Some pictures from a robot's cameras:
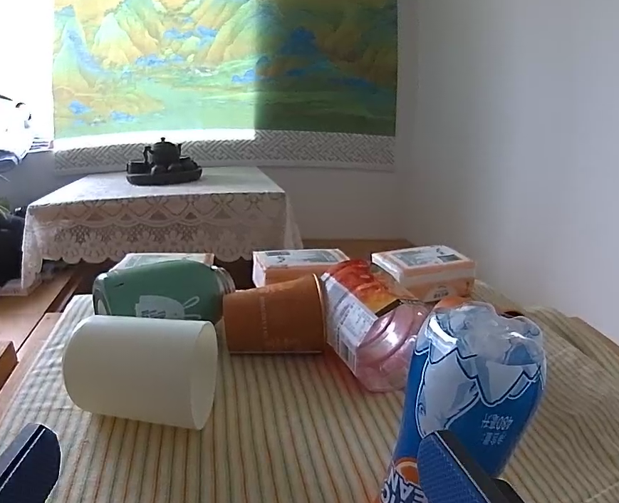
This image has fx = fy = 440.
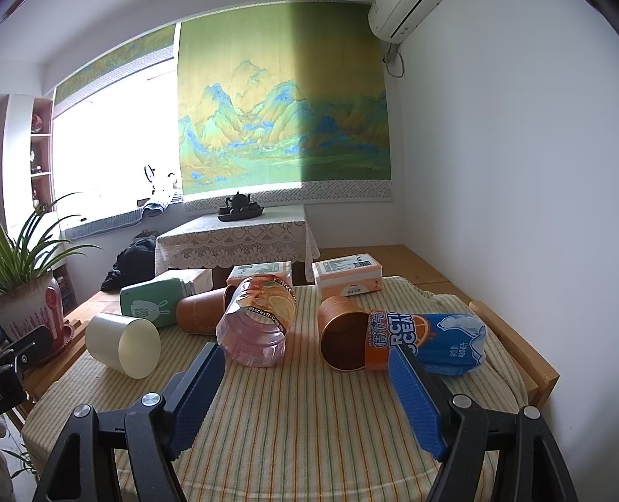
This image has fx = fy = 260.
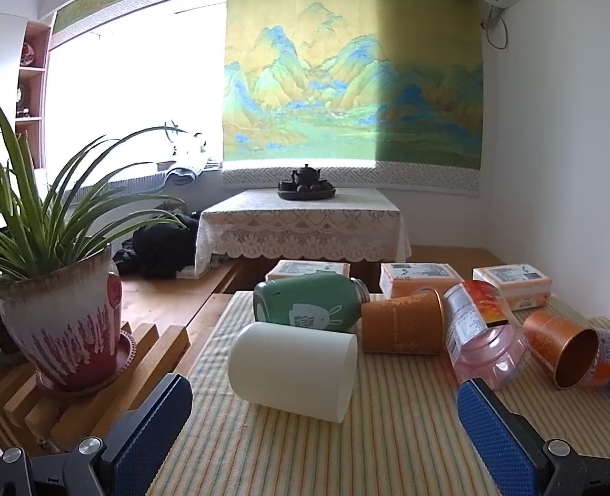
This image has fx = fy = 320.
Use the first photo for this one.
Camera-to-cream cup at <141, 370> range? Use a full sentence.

The z-distance from the camera to the cream cup at <141, 370> is 24.4 cm.

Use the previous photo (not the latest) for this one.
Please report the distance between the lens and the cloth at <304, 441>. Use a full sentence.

From the look of it, the cloth at <304, 441> is 17.8 cm from the camera.

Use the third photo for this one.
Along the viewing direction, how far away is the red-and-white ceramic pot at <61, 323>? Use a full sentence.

From the lens, the red-and-white ceramic pot at <61, 323> is about 23.3 cm away.

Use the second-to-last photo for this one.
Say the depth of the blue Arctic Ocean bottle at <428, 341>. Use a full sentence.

The blue Arctic Ocean bottle at <428, 341> lies at roughly 21.7 cm from the camera.

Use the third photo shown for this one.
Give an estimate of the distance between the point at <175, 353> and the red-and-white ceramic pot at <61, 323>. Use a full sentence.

The point at <175, 353> and the red-and-white ceramic pot at <61, 323> sit about 18.0 cm from each other.

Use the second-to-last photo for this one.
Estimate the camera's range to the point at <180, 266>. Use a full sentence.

The range from the camera to the point at <180, 266> is 111.8 cm.

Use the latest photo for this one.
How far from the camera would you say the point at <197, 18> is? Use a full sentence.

In camera coordinates, the point at <197, 18> has a depth of 166.1 cm.

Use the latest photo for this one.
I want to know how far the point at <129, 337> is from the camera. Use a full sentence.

The range from the camera to the point at <129, 337> is 37.6 cm.

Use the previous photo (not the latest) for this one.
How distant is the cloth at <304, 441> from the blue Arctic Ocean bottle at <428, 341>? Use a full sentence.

The distance of the blue Arctic Ocean bottle at <428, 341> from the cloth at <304, 441> is about 14.3 cm.

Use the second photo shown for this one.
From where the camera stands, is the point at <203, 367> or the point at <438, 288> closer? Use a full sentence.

For the point at <203, 367> versus the point at <438, 288>, closer to the camera is the point at <203, 367>.

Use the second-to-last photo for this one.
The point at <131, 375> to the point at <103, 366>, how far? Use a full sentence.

The actual distance between the point at <131, 375> and the point at <103, 366> is close to 8.5 cm.

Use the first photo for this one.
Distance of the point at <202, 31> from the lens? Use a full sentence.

The camera is separated from the point at <202, 31> by 156.6 cm.

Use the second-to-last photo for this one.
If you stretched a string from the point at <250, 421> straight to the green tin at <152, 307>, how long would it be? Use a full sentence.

The distance of the point at <250, 421> from the green tin at <152, 307> is about 22.7 cm.

